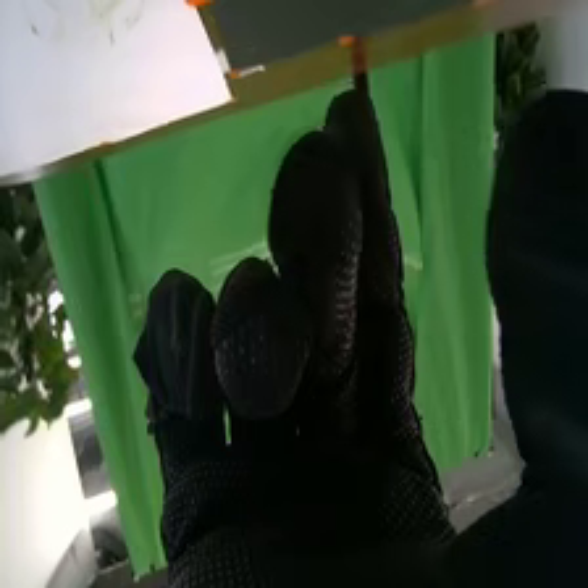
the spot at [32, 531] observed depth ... 2.318 meters.
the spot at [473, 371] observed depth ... 1.404 meters.
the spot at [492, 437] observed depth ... 1.444 meters.
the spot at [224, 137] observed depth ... 1.223 meters.
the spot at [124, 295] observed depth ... 1.236 meters.
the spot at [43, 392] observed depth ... 2.183 meters.
